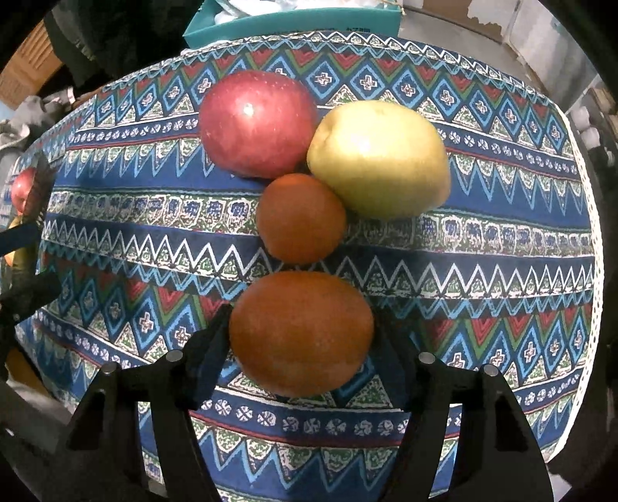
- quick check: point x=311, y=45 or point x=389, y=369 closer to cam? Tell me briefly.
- It looks like point x=389, y=369 is nearer.
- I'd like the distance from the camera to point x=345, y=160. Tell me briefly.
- Depth: 9.5 cm.
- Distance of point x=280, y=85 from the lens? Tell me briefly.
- That's 9.6 cm.
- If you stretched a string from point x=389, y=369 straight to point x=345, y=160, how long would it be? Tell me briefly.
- Around 8.6 cm, point to point.
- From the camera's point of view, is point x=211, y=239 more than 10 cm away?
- yes
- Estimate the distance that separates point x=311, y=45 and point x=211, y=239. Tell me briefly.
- Around 18.3 cm.
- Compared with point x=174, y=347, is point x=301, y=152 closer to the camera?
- yes
